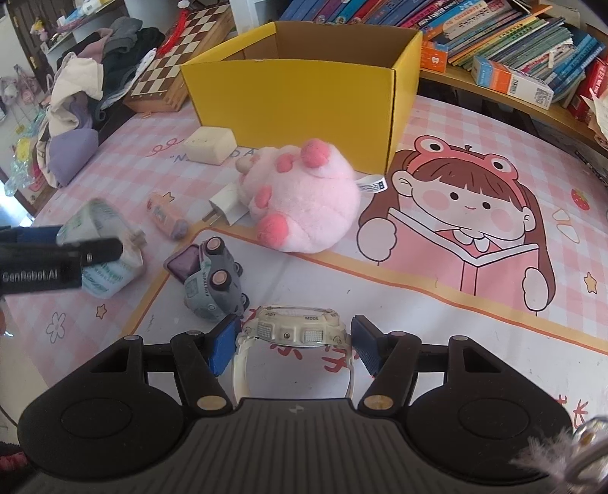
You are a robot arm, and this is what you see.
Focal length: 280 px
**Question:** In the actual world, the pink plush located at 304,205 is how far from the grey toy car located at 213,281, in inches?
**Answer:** 3.1 inches

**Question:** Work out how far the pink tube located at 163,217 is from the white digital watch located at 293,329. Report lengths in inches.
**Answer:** 8.0 inches

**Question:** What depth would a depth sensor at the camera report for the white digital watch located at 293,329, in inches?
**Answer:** 4.7 inches

